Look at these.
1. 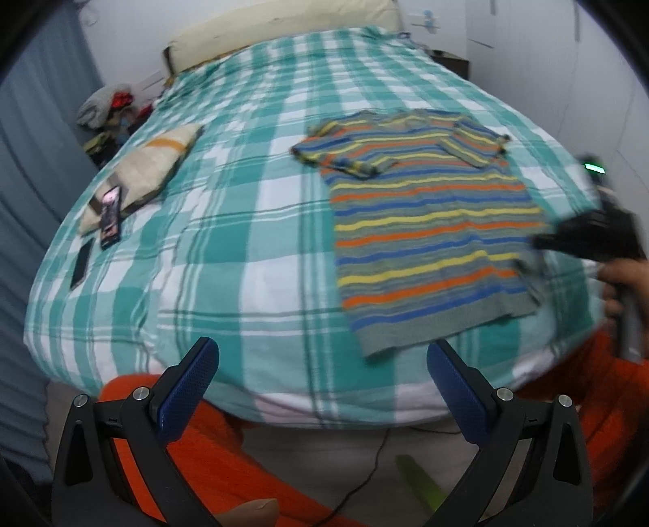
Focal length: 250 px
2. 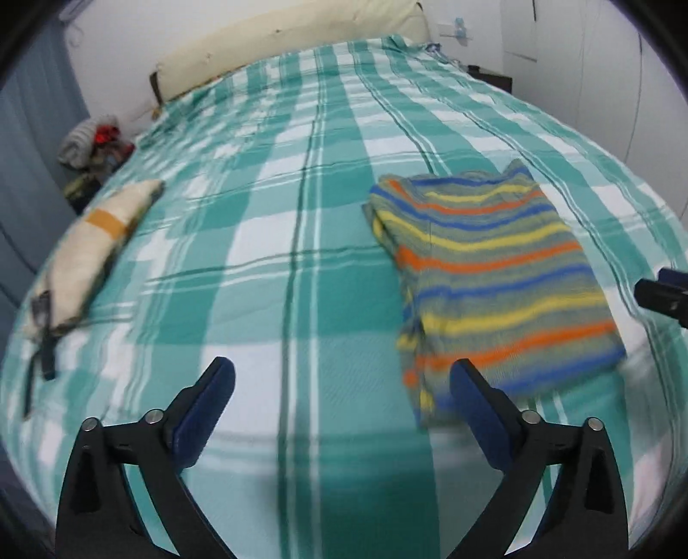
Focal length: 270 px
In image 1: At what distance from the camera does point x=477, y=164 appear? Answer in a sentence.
Relative to the camera, point x=477, y=164 sits at a depth of 38.0 cm.
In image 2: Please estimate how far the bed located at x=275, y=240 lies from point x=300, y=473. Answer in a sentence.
The bed located at x=275, y=240 and point x=300, y=473 sit about 22.6 cm from each other.
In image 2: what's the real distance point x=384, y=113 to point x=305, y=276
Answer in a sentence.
A string stretched from point x=384, y=113 to point x=305, y=276 would measure 48.9 cm.
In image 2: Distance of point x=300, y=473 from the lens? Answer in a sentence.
Measured from the camera, point x=300, y=473 is 14.2 cm away.
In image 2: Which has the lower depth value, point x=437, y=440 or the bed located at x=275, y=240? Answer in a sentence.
In the comparison between point x=437, y=440 and the bed located at x=275, y=240, the closer to the camera is point x=437, y=440.
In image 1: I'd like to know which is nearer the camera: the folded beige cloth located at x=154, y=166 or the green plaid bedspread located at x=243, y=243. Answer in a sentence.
In the depth comparison of the folded beige cloth located at x=154, y=166 and the green plaid bedspread located at x=243, y=243, the closer one is the green plaid bedspread.
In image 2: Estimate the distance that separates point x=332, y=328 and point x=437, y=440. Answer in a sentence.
As the crow flies, point x=332, y=328 to point x=437, y=440 is 11.3 cm.
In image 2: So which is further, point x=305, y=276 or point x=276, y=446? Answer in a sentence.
Measured from the camera, the farther of point x=305, y=276 and point x=276, y=446 is point x=305, y=276.
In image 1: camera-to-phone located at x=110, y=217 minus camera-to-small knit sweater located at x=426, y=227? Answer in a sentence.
From the camera, the phone located at x=110, y=217 is more distant than the small knit sweater located at x=426, y=227 by 13.5 cm.
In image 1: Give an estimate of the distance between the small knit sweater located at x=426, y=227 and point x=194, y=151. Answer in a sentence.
The real-world distance between the small knit sweater located at x=426, y=227 and point x=194, y=151 is approximately 62.1 cm.
